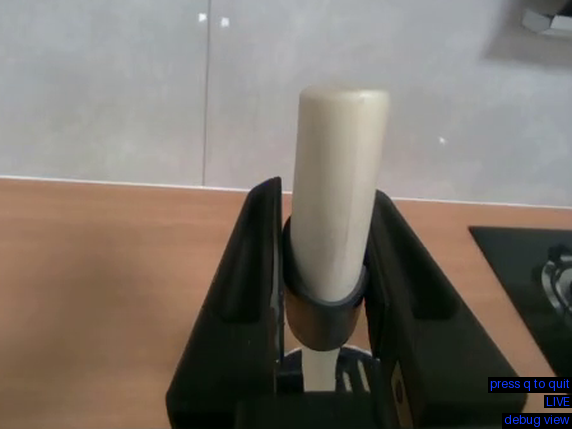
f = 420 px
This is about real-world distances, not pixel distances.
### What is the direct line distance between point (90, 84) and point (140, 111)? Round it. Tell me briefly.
6 centimetres or so.

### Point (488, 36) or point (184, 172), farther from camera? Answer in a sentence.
That's point (184, 172).

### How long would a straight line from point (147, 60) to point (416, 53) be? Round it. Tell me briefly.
Roughly 31 centimetres in a straight line.

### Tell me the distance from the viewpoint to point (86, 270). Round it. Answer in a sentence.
The camera is 44 centimetres from point (86, 270).

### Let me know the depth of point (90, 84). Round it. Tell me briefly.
About 47 centimetres from the camera.

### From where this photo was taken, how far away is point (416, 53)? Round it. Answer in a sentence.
It's about 48 centimetres away.

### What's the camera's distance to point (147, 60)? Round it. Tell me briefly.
45 centimetres or so.

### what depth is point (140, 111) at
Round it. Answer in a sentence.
Its depth is about 50 centimetres.

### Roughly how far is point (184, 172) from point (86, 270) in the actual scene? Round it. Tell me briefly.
Around 19 centimetres, point to point.

